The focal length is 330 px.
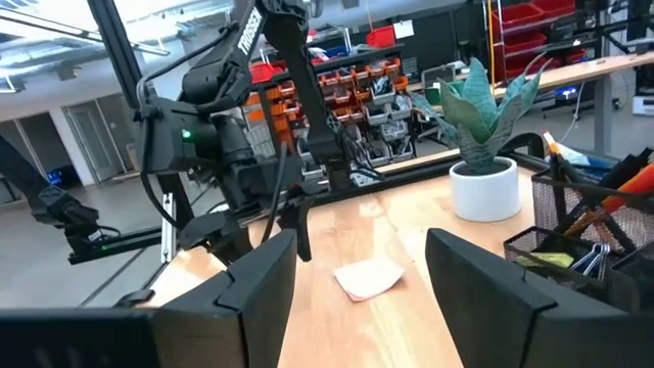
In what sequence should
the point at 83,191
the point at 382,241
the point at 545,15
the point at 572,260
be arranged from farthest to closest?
1. the point at 83,191
2. the point at 545,15
3. the point at 382,241
4. the point at 572,260

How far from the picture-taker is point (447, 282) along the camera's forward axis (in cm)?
9.0

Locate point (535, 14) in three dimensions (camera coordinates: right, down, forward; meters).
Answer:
(2.429, -2.001, 3.828)

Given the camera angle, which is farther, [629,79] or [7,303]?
[629,79]

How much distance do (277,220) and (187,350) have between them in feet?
1.299

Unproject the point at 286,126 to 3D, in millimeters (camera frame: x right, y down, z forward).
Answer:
(-324, -460, 2557)

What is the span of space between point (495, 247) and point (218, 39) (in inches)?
17.85

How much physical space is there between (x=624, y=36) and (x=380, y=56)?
9.573 ft

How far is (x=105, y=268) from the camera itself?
9.283 feet

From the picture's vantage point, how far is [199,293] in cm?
6.3

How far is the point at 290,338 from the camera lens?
358mm

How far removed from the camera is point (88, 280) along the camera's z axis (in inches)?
104.90

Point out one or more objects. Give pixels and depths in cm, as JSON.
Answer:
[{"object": "dark organizer", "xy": [599, 230], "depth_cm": 33.0}]

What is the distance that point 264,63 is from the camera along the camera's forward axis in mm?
2560

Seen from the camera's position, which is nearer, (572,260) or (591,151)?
(572,260)

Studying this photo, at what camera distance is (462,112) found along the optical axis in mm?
450

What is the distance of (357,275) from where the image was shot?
437mm

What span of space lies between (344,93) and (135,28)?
3.757 m
